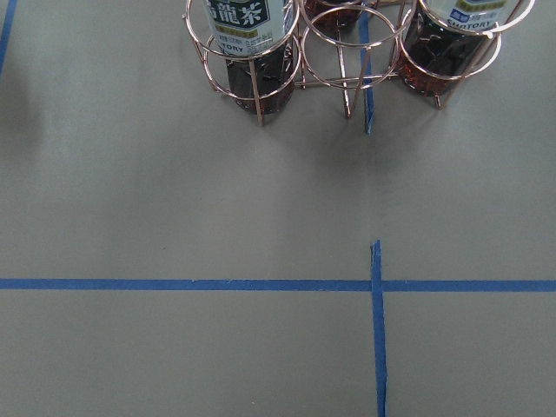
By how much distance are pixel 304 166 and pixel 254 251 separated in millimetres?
95

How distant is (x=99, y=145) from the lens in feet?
1.351

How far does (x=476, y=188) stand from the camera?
14.82 inches

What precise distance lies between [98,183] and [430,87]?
0.334 meters

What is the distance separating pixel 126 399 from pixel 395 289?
0.835 ft

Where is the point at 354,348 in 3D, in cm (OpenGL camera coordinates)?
(6.5, -11.9, -34.9)

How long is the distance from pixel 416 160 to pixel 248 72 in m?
0.179

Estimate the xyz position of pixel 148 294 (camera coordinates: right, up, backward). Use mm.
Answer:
(-119, -77, -372)

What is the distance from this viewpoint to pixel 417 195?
378 mm

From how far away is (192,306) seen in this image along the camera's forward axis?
0.367 metres

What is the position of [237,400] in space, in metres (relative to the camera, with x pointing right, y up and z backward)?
(-0.035, -0.162, -0.345)

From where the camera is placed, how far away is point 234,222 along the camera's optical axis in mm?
383

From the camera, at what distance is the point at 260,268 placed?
1.217ft

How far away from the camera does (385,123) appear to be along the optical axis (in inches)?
15.66

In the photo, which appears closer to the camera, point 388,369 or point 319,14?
point 388,369

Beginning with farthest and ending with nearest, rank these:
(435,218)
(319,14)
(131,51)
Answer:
1. (131,51)
2. (319,14)
3. (435,218)

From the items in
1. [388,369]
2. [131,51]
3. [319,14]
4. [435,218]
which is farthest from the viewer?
[131,51]

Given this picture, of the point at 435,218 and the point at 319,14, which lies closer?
the point at 435,218

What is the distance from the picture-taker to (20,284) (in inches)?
15.03

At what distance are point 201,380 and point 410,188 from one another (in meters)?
0.256

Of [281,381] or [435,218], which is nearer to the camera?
[281,381]

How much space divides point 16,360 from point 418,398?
14.05 inches

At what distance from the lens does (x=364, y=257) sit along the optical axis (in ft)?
1.206
